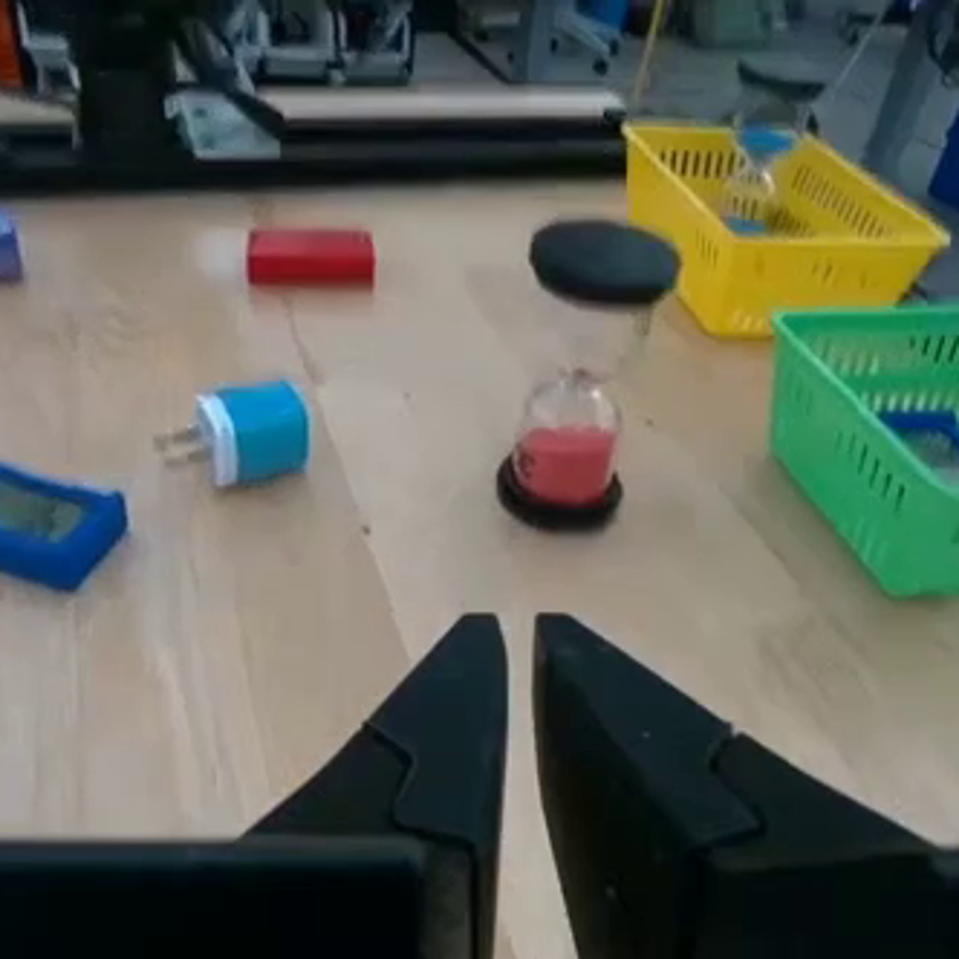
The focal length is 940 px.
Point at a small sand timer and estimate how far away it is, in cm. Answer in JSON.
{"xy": [602, 264], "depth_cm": 28.3}
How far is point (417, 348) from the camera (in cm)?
42.5
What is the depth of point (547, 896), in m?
0.227
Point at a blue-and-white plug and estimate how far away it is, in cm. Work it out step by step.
Pixel: (249, 437)
Endpoints: (157, 445), (306, 427)
Size in the image = √((306 − 157)² + (445 − 427)²) = 150 px
Real size ≈ 5.4 cm
Depth = focal length × real size ÷ size in the image = 940 × 5.4 ÷ 150 = 33.8 cm
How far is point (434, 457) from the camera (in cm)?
36.1
